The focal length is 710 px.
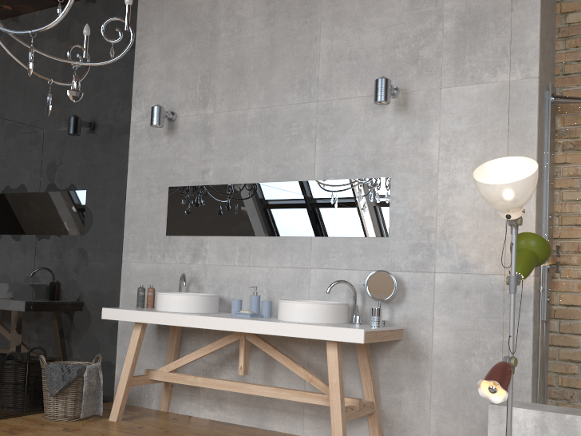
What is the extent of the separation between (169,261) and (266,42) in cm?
177

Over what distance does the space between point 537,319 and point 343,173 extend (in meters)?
1.74

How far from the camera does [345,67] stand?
186 inches

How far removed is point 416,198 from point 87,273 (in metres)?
2.56

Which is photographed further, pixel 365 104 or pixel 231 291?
pixel 231 291

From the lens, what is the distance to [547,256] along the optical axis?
3.18 metres

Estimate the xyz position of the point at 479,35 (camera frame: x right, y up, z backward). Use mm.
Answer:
(1129, 1090, -4276)

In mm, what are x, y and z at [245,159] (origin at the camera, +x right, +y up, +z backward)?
(-324, 420, -5089)

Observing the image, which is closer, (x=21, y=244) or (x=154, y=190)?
(x=21, y=244)

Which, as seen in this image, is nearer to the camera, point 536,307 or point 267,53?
point 536,307

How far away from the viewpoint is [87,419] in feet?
15.8

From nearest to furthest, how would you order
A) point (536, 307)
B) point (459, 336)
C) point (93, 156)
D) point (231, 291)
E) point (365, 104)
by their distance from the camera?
point (536, 307) → point (459, 336) → point (365, 104) → point (231, 291) → point (93, 156)

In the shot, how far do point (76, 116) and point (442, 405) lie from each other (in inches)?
129

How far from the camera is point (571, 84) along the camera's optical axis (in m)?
3.35

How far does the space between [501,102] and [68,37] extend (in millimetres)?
3107

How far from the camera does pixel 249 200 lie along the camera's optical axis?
5025mm

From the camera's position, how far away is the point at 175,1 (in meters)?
5.60

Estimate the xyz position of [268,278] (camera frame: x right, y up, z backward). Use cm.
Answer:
(-15, -42, -488)

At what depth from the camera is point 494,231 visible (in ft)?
13.5

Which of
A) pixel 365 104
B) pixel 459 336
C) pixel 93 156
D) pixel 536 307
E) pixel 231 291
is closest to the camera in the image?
pixel 536 307

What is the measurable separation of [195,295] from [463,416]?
6.10 ft

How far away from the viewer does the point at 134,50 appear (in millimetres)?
5775

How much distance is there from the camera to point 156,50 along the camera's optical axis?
566cm
